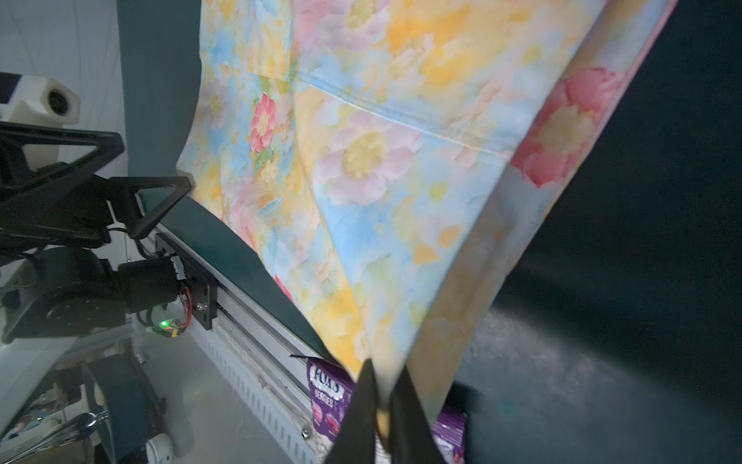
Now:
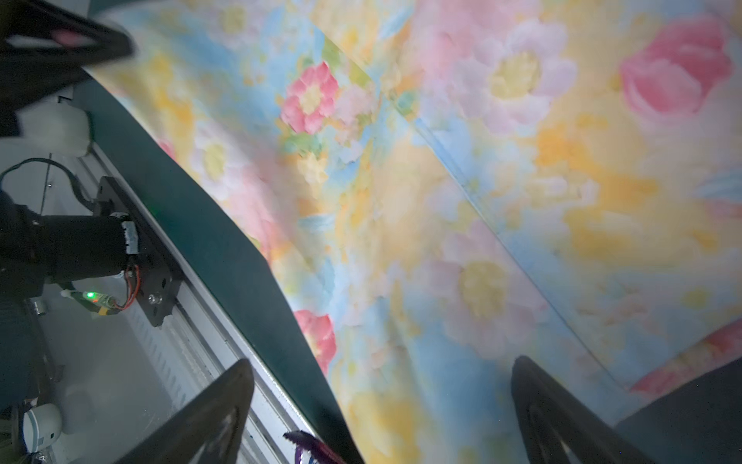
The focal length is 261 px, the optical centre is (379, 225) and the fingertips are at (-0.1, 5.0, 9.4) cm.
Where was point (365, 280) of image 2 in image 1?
[307, 226]
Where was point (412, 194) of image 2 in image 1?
[305, 123]
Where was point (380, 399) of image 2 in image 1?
[331, 298]
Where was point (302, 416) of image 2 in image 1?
[309, 348]
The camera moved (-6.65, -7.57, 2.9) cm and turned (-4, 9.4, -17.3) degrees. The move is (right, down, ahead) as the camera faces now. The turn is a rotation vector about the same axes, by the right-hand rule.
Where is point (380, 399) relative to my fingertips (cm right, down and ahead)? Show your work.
In image 1: (331, 298)
Lens distortion: small
Corrected for the turn = (331, 298) rotated by (4, -9.4, 17.3) degrees = (269, 257)
Shift in y = 257 - 399 = -142 px
Pixels from centre = 257 - 225 = 32 px
Depth = (focal length * move down - pixels from centre * move ahead) / shift = (261 * (-7.57) - 32 * 2.9) / (-142) = (-1975.77 - 92.8) / (-142) = -2068.57 / (-142) = 14.6 cm
Right of the camera ~ 0.0 cm
Down from the camera ~ 9.1 cm
From the fingertips = (right, down, depth) - fingertips = (0.0, 9.1, 14.6) - (-0.1, 5.0, 9.4) = (0.1, 4.1, 5.2) cm
Would the fingertips close on that exact spot? no
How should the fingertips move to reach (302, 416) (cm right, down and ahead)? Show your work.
In image 1: (309, 348)
Lens distortion: small
Corrected for the turn = (309, 348) rotated by (4, -9.4, 17.3) degrees = (231, 301)
Shift in y = 301 - 416 = -115 px
Pixels from centre = 301 - 225 = 76 px
Depth = (focal length * move down - pixels from centre * move ahead) / shift = (261 * (-7.57) - 76 * 2.9) / (-115) = (-1975.77 - 220.4) / (-115) = -2196.17 / (-115) = 19.1 cm
Right of the camera ~ -5.7 cm
Down from the camera ~ 13.1 cm
From the fingertips = (right, down, depth) - fingertips = (-5.7, 13.1, 19.1) - (-0.1, 5.0, 9.4) = (-5.6, 8.1, 9.7) cm
Would the fingertips close on that exact spot? no
